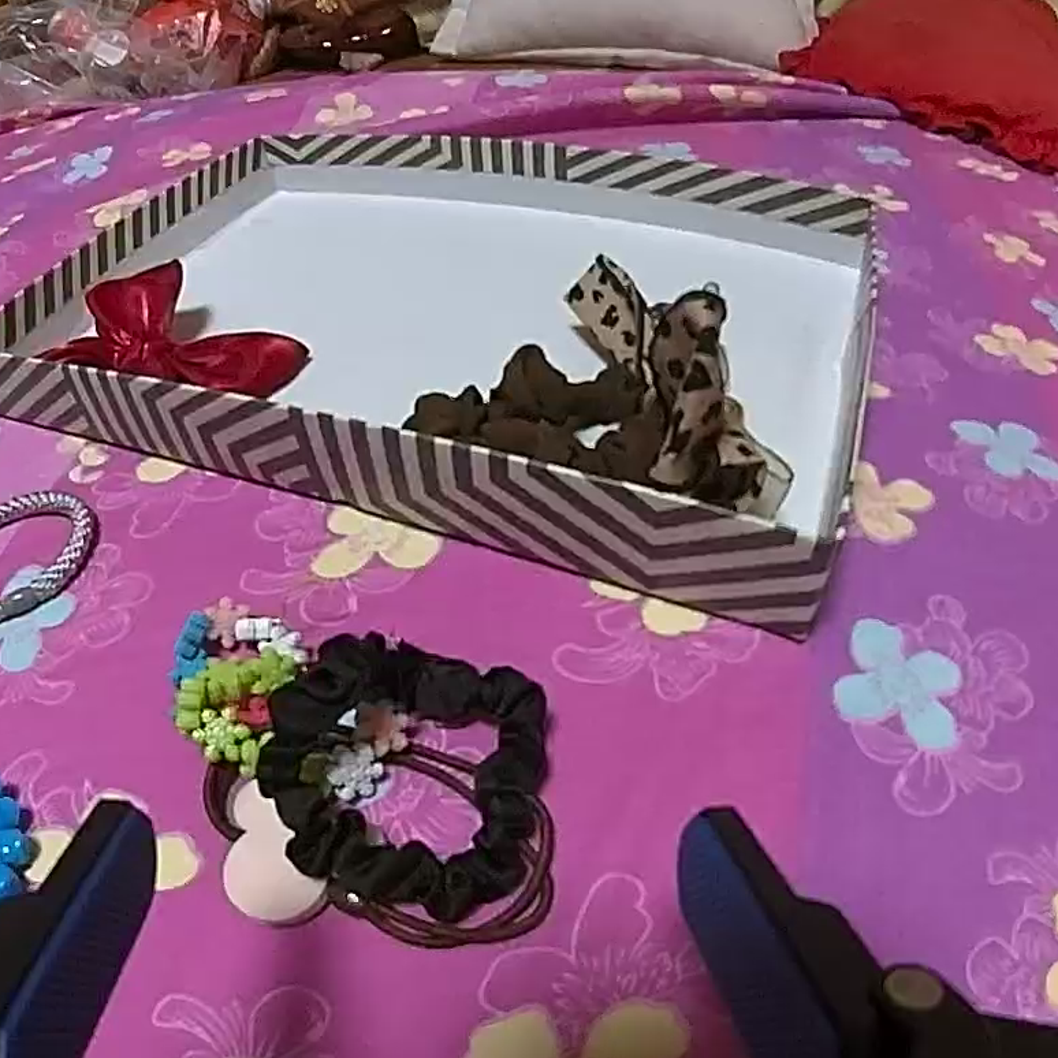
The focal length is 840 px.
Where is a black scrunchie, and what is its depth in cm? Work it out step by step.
Pixel: (351, 673)
Edge pixels: (267, 741), (542, 812)
Span in the image = sqrt((542 - 267)^2 + (812 - 741)^2) = 284 px
Physical span ≈ 5.9 cm
Depth = focal length * physical span / span in the image = 840 * 5.9 / 284 = 17.5 cm
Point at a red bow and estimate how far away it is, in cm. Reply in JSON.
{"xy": [131, 309], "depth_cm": 31.6}
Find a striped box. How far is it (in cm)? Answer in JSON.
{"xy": [640, 537], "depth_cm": 19.8}
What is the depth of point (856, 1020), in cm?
6.7
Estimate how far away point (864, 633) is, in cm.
19.6
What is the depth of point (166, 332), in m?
0.316
